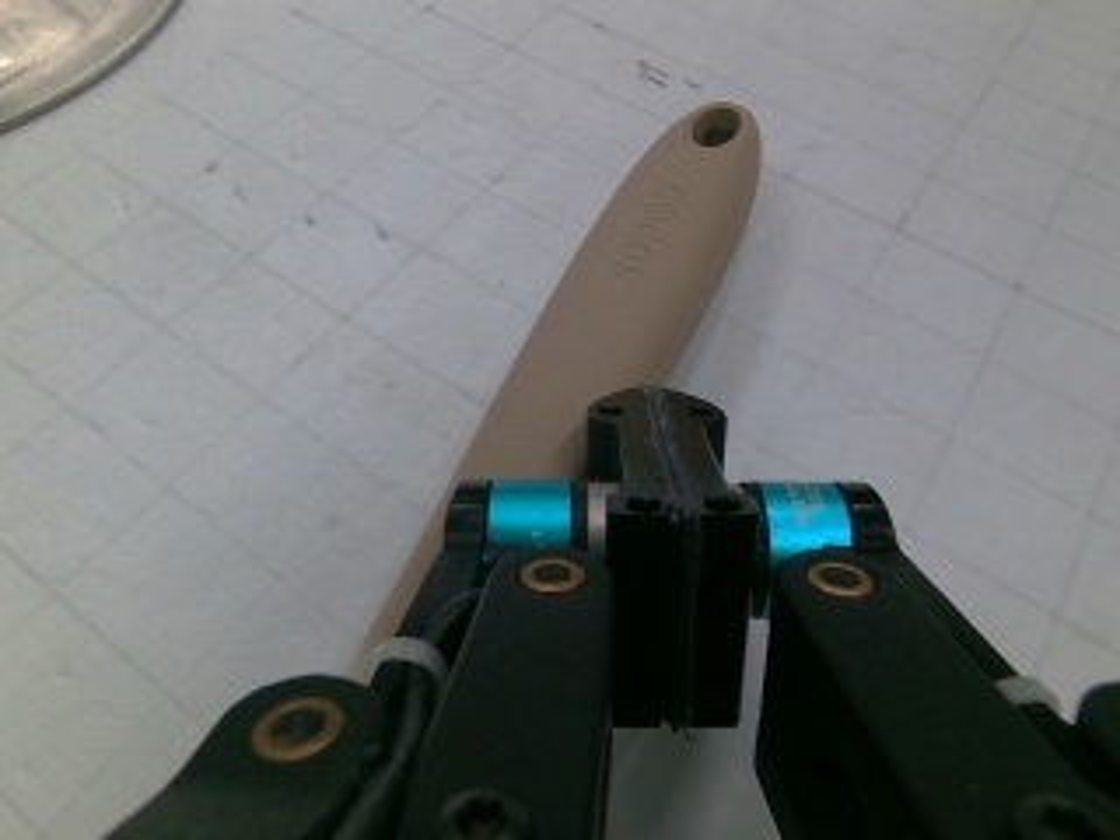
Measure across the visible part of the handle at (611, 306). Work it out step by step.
Physical size ~ 2.0 cm
Edge pixels: (564, 279), (685, 349)
Apparent size = sqrt((685 - 564)**2 + (349 - 279)**2) = 140 px
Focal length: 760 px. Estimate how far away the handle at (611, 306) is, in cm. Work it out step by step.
Distance = focal length * physical size / apparent size = 760 * 2.0 / 140 = 10.9 cm
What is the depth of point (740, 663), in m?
0.074
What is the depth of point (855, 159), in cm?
15.7
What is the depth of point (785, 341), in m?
0.132
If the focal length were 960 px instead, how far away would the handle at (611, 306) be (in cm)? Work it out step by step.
Distance = focal length * physical size / apparent size = 960 * 2.0 / 140 = 13.7 cm
